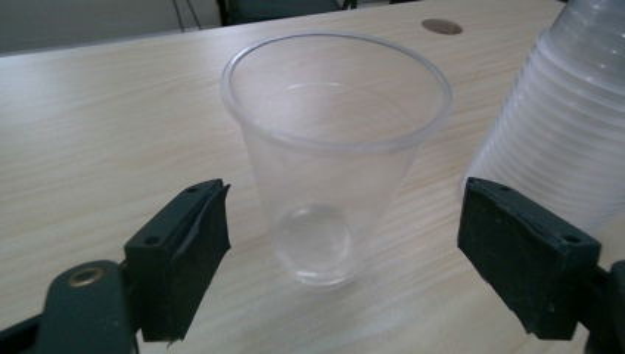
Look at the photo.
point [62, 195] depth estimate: 7 inches
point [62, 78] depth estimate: 10 inches
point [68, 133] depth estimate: 8 inches
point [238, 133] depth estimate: 9 inches
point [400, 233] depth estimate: 7 inches
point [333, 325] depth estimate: 5 inches
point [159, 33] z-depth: 49 inches
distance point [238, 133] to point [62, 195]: 4 inches
